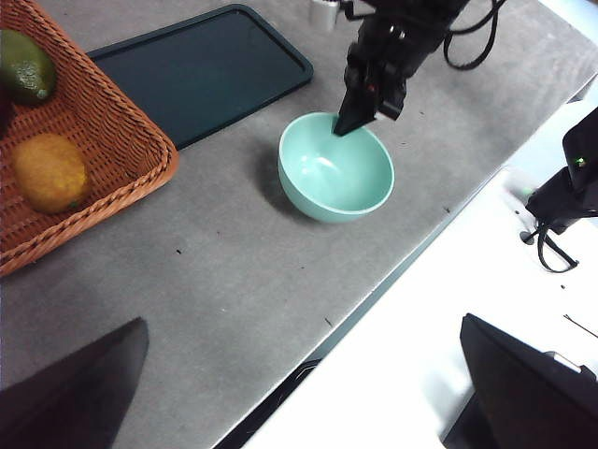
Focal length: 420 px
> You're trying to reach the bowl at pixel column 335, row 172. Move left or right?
right
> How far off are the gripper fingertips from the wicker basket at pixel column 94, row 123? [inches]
roughly 15.4 inches
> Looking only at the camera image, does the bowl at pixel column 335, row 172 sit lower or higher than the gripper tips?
higher
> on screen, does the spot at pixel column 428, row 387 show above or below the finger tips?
below
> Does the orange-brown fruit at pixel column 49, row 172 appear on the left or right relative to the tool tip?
left
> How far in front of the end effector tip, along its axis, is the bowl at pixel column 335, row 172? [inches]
roughly 14.3 inches
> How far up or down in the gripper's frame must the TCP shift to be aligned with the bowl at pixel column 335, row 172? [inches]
down: 1.6 inches
